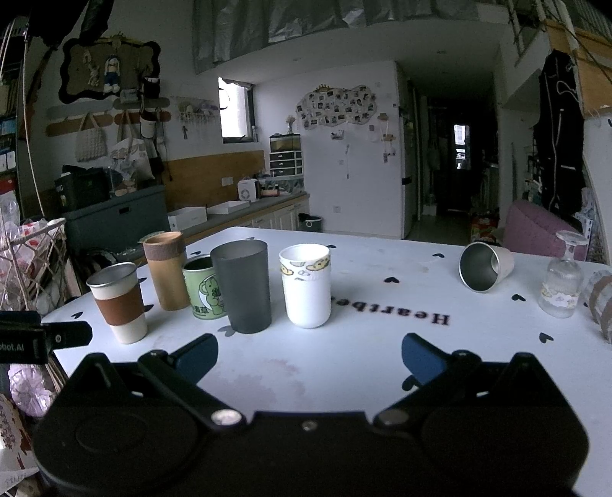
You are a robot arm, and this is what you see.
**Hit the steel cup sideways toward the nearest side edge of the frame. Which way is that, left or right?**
Right

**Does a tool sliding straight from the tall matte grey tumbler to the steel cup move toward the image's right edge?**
Yes

